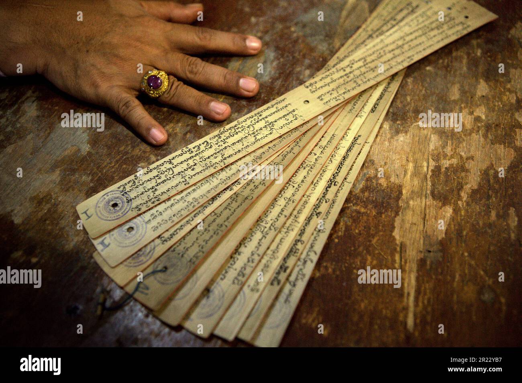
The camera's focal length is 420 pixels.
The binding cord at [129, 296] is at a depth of 34.6 centimeters.
